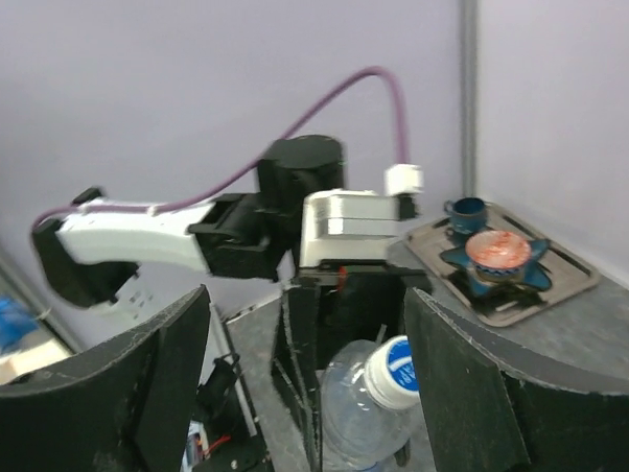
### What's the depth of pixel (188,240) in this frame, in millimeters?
Around 374 mm.

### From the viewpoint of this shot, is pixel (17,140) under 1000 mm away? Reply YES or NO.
YES

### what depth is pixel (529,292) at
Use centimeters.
77.8 cm or so.

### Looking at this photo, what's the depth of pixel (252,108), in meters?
The camera is 0.786 m from pixel (252,108).

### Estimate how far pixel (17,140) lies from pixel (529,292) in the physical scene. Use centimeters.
Close to 94.4 cm.

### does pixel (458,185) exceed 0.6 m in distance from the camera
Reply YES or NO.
YES

